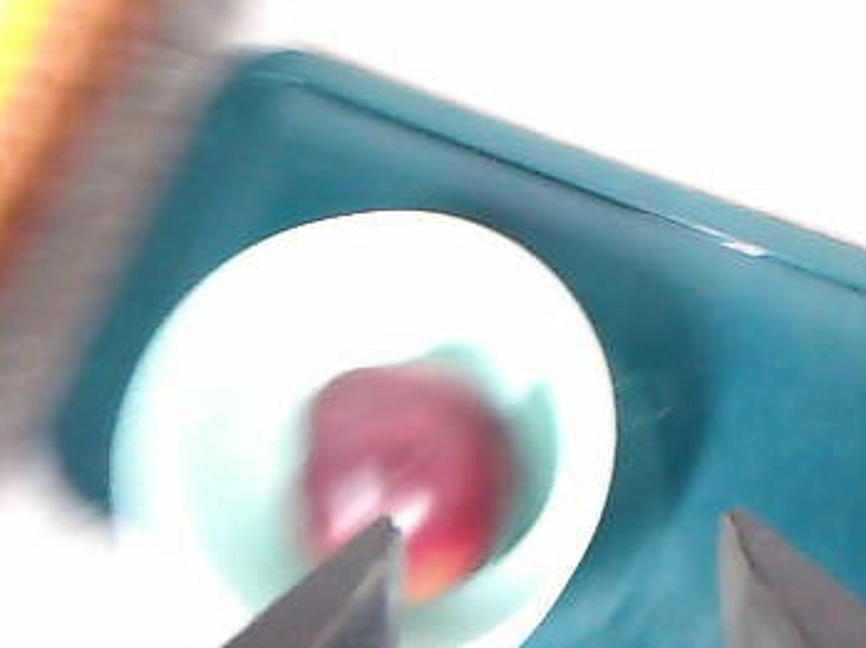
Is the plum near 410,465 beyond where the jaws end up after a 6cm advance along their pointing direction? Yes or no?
Yes.
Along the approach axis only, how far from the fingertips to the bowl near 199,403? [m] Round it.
0.16
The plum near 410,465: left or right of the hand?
left
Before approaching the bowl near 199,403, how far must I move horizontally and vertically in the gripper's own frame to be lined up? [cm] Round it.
left: 9 / down: 6
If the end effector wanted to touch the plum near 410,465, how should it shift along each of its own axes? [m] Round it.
left: 0.04 / down: 0.07 / forward: 0.13
